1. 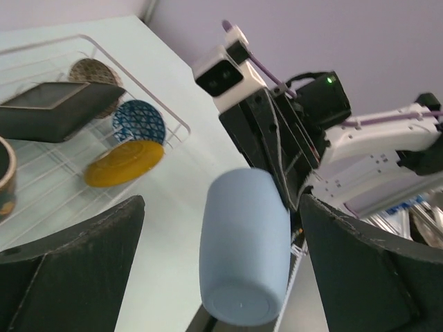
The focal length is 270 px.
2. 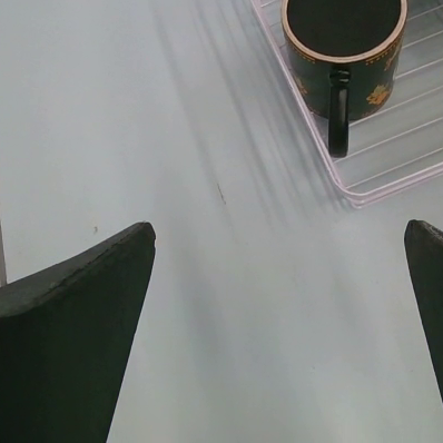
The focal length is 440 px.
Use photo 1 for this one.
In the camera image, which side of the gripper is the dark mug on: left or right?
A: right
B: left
B
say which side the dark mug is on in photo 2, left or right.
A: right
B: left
A
